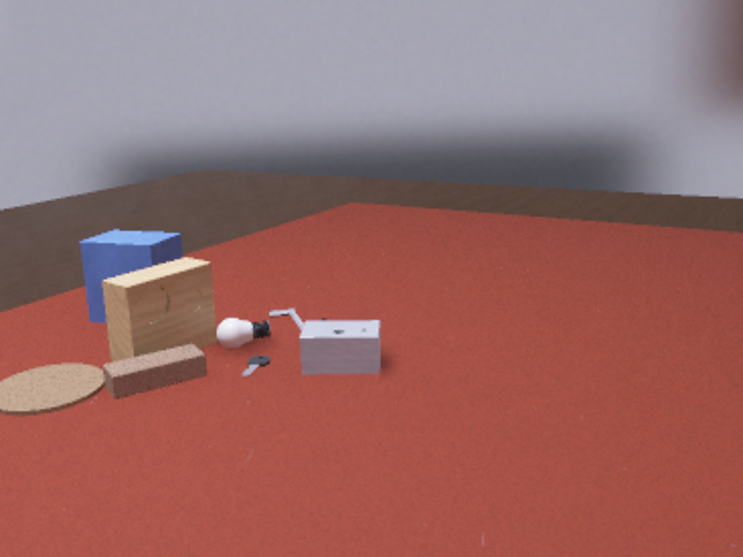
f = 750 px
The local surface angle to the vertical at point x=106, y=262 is 0°.
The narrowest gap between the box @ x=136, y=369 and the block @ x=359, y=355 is 8.1 centimeters.
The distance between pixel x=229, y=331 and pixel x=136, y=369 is 10.2 centimeters.
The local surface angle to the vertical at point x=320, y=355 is 0°.
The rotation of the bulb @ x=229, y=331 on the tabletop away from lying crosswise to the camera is 17°.
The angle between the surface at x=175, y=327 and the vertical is 0°.
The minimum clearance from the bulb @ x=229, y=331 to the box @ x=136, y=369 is 3.2 centimeters.
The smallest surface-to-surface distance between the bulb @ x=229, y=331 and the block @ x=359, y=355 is 4.6 centimeters.
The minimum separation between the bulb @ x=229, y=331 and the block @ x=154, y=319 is 0.9 centimeters.
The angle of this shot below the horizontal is 16°.
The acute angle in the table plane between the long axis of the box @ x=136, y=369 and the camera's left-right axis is 33°.
